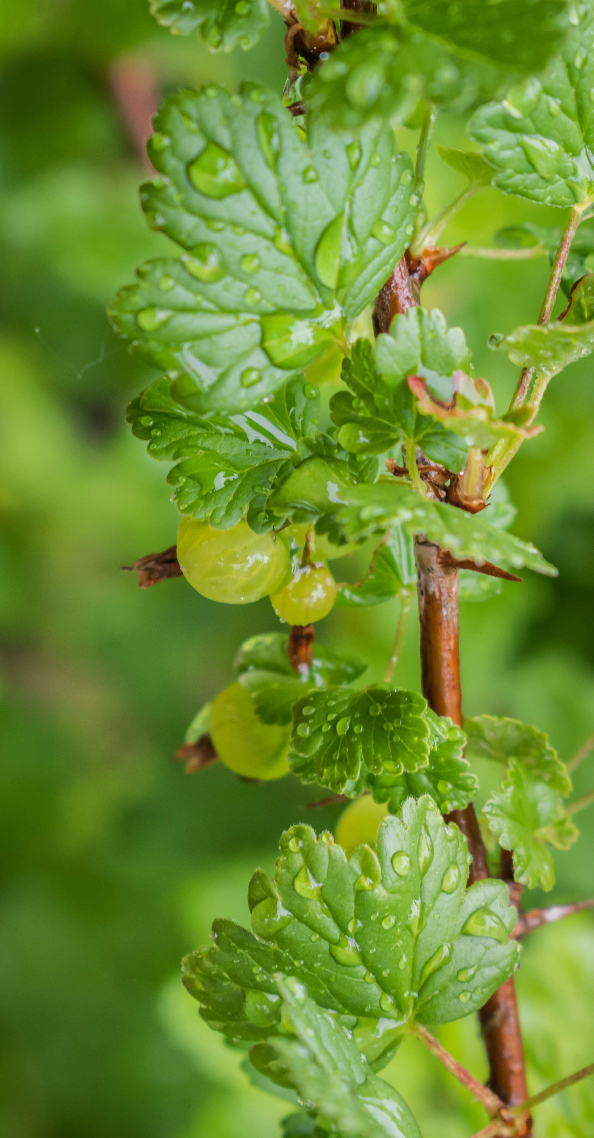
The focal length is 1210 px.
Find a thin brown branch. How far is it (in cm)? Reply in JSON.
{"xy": [459, 1071], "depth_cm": 11.8}
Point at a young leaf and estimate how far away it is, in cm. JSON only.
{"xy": [363, 935], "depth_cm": 11.3}
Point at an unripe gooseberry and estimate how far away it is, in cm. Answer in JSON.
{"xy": [231, 561], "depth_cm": 11.9}
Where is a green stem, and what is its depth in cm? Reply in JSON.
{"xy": [525, 378], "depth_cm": 11.6}
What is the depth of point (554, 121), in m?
0.112
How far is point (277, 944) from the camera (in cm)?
11.3
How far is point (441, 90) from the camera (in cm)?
9.0
